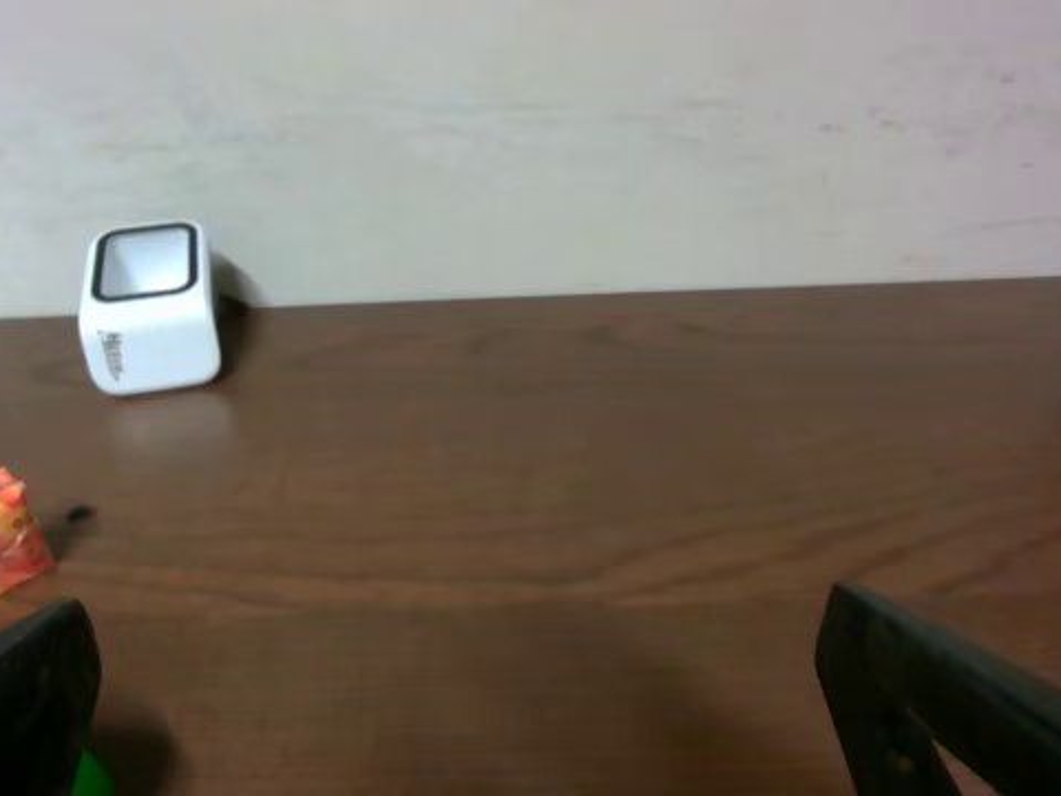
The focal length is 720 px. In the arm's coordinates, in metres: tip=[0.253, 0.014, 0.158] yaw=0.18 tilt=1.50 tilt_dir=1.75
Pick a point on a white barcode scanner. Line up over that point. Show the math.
White barcode scanner: at (149, 339)
Where the gripper would land: below the image
Error right in the image ≈ -0.205 m
Error up in the image ≈ 0.368 m
Image right, in the arm's axes = (cos(yaw), sin(yaw)) = (cos(0.18), sin(0.18)) = (0.984, 0.179)
Image up, in the arm's axes = (-sin(yaw), cos(yaw)) = (-0.179, 0.984)
Move = error right × image right + error up × image up = -0.205 × (0.984, 0.179) + 0.368 × (-0.179, 0.984) = (-0.268, 0.325) m
Target = tip + move = (0.253, 0.014) + (-0.268, 0.325) = (-0.015, 0.339) m
Distance to move = √((-0.268)² + 0.325²) = 0.421 m
Lined up already (within 0.02 m)? 0.421 ≥ 0.02, so no
